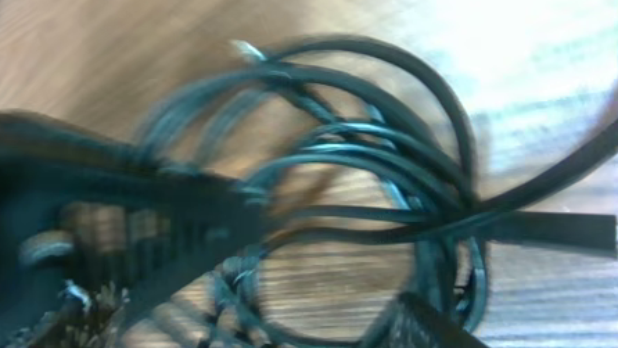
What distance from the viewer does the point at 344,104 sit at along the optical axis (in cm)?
19.5

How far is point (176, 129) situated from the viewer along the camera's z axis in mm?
236

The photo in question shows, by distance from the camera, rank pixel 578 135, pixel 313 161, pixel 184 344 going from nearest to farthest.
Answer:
pixel 578 135 → pixel 313 161 → pixel 184 344

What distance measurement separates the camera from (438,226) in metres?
0.178

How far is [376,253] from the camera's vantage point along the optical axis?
19.4cm

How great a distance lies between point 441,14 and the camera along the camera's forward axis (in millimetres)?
180

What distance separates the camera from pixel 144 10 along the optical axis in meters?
0.243

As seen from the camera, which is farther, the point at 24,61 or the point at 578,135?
the point at 24,61

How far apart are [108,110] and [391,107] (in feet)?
0.558

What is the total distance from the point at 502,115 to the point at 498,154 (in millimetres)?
14

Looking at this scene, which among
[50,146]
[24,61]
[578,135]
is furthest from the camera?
[24,61]

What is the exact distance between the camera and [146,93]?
24.4 cm

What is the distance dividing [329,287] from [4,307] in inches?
5.24

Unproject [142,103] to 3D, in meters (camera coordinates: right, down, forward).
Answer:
(-0.095, -0.040, 0.246)

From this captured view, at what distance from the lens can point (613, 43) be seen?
6.26 inches

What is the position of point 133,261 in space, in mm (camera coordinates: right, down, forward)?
(-50, 25, 124)

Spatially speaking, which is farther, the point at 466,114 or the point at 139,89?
the point at 139,89

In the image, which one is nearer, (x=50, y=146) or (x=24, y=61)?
(x=50, y=146)

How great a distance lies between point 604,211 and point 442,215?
0.051m

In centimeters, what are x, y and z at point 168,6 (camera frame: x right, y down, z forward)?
(-7.8, -9.3, 23.6)

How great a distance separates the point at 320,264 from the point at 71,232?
0.119 meters

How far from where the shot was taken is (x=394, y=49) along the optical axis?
188 mm

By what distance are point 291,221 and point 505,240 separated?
8.6cm
